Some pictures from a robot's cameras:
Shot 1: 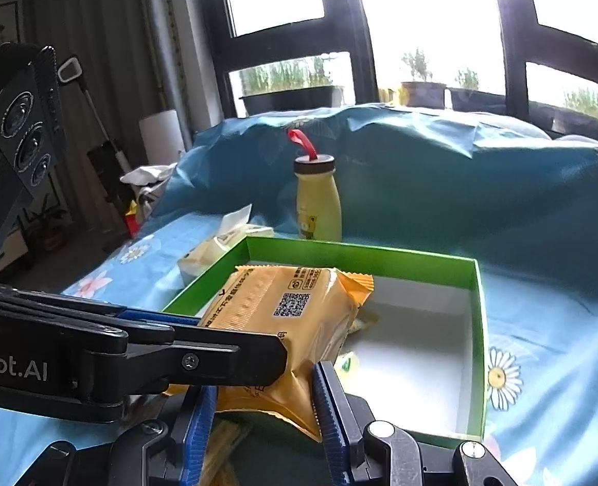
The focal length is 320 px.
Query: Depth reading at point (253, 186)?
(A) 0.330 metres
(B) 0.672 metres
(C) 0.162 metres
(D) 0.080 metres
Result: B
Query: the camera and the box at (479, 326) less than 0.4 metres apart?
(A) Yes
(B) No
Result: A
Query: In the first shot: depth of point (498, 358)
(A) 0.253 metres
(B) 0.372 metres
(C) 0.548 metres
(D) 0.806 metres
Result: A
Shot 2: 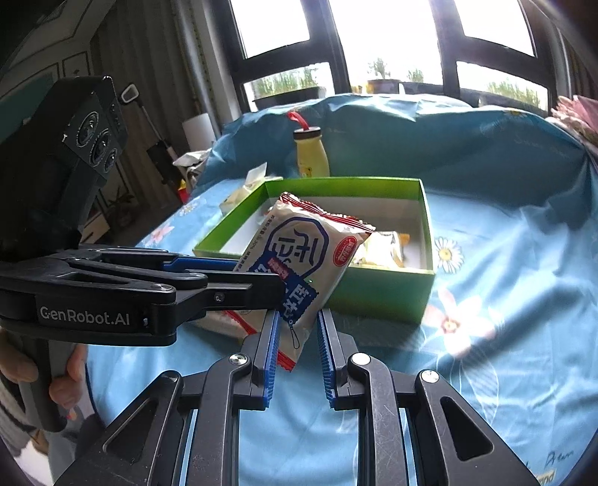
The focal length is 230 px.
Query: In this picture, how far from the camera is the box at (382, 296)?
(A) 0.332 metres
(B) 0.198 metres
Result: B
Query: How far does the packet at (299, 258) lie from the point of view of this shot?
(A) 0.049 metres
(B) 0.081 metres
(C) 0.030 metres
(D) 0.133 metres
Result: D
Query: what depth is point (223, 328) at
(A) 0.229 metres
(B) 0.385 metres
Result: A
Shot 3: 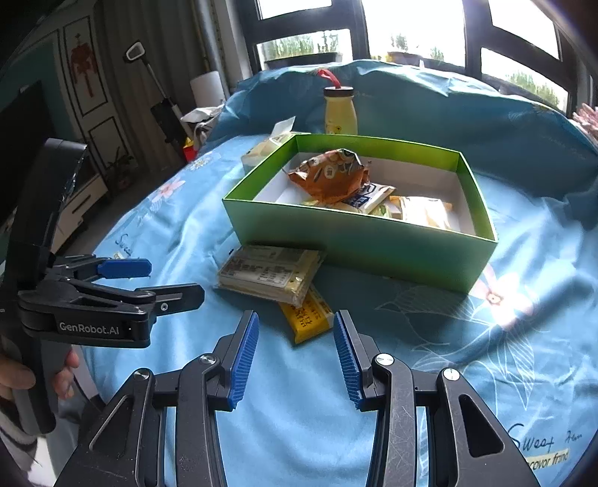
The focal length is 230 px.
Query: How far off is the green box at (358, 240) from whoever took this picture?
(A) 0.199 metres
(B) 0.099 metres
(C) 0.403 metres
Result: A
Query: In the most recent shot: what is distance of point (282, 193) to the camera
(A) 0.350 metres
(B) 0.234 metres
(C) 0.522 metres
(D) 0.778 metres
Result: A
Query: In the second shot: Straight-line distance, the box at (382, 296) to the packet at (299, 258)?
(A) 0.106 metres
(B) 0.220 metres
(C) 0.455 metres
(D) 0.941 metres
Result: A
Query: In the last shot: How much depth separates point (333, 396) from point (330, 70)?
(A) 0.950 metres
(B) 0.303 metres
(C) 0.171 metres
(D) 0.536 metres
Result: B
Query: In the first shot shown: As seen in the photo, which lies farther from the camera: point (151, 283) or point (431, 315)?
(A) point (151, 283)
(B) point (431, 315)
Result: A
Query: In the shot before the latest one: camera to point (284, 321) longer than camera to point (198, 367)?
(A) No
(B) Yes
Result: A
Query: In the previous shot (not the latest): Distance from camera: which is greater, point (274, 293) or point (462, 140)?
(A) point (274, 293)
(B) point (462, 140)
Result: B
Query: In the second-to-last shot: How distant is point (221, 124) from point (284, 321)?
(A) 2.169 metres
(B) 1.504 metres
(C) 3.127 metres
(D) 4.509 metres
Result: B
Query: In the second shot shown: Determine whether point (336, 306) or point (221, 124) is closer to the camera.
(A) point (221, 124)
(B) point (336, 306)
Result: B
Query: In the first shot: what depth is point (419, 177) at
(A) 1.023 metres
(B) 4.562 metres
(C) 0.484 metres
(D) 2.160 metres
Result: C
